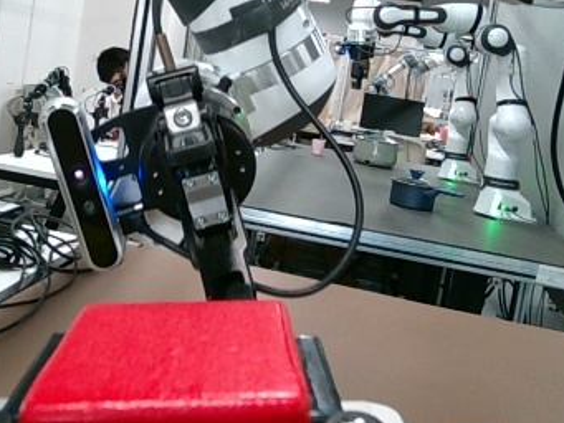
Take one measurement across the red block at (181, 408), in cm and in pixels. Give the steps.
Actual size ≈ 4.9 cm
Endpoints: (22, 408), (308, 408)
Size in pixels = 308 - 22 = 286 px
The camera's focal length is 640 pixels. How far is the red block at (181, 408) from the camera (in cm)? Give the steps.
Depth = focal length · actual size / size in pixels = 640 · 4.9 / 286 = 11.0 cm
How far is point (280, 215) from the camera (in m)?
1.944
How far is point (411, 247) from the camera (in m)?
1.884
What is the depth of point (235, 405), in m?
0.108
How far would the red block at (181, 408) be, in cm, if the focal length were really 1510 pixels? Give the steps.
Depth = focal length · actual size / size in pixels = 1510 · 4.9 / 286 = 25.9 cm
